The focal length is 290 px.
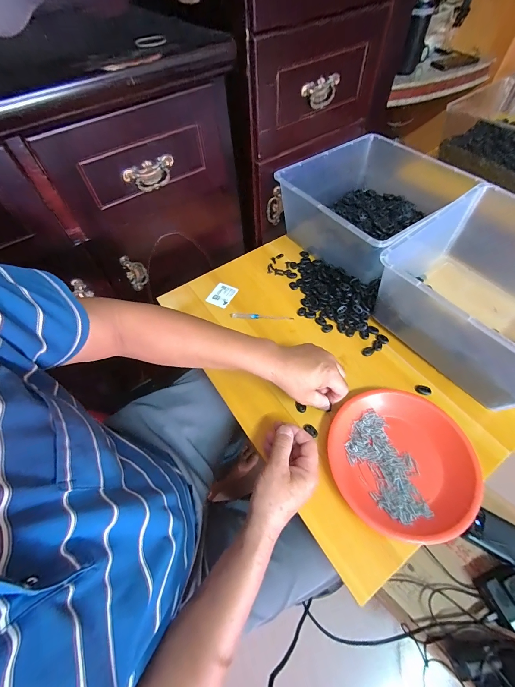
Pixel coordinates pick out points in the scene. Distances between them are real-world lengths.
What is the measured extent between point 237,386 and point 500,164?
3.068ft

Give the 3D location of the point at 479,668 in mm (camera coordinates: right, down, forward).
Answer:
(358, 523, 460)

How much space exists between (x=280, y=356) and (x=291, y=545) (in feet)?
0.88

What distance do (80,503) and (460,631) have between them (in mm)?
674

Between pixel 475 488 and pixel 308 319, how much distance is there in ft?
1.16

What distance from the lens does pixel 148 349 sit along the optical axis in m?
0.39

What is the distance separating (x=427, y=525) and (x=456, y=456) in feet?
0.34

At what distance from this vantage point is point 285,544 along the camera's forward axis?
1.332 ft

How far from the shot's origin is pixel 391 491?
15.28 inches

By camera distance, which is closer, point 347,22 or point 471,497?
point 471,497

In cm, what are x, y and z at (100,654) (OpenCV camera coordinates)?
(-11.4, 22.6, 20.8)

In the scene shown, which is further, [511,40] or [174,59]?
[511,40]

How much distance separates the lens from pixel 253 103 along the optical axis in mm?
483

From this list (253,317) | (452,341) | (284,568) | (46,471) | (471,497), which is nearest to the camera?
(46,471)

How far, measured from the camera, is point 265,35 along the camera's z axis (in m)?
0.43

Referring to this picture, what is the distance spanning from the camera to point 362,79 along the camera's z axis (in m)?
0.57

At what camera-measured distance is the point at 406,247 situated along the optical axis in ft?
1.50

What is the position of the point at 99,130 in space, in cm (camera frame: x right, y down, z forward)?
(-22.5, -30.3, 40.7)

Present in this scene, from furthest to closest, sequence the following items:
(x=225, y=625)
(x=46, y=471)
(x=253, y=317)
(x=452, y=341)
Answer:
(x=253, y=317)
(x=452, y=341)
(x=225, y=625)
(x=46, y=471)

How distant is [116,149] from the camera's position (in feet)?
1.43

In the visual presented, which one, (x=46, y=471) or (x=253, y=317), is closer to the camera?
(x=46, y=471)

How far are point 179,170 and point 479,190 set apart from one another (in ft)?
1.76

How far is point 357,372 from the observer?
503mm
